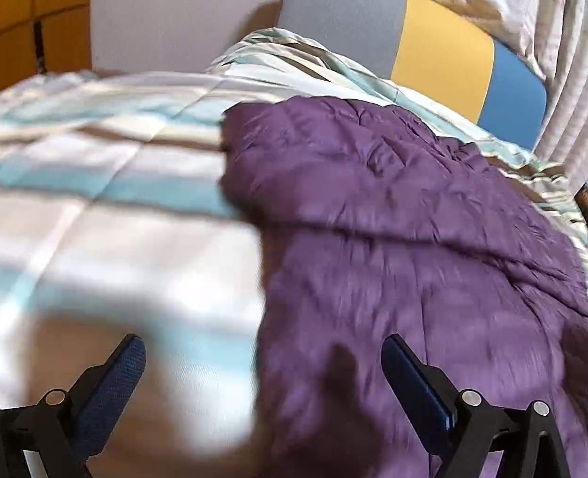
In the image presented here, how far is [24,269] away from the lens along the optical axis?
0.121 metres

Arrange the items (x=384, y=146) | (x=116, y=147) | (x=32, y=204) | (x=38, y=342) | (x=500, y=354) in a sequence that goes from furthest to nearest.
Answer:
(x=384, y=146)
(x=116, y=147)
(x=32, y=204)
(x=500, y=354)
(x=38, y=342)

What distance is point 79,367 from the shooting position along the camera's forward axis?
0.098m

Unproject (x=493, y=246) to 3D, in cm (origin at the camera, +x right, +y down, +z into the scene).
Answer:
(16.9, 0.3, 20.2)

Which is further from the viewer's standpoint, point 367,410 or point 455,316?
point 455,316

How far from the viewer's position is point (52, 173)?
17.9 cm

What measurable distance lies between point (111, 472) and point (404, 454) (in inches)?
4.87

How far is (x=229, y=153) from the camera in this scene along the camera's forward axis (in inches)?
9.07

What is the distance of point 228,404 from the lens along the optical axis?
10.8cm

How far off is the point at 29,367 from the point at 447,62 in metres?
1.137

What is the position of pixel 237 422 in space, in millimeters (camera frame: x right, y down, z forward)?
(-22, 78, 103)

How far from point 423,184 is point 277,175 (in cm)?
14.2

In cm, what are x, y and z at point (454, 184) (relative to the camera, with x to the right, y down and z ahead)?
(16.3, -5.6, 25.8)

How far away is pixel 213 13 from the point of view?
0.913 metres

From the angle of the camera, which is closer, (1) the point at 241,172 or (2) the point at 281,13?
(1) the point at 241,172

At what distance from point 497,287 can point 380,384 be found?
14.1cm

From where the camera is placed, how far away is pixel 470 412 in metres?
0.058

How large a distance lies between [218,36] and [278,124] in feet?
3.662

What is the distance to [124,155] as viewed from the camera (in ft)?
0.692

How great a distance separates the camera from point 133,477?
7.4 centimetres

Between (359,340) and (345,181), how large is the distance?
11.4 cm

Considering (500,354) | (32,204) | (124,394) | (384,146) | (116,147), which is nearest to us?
(124,394)
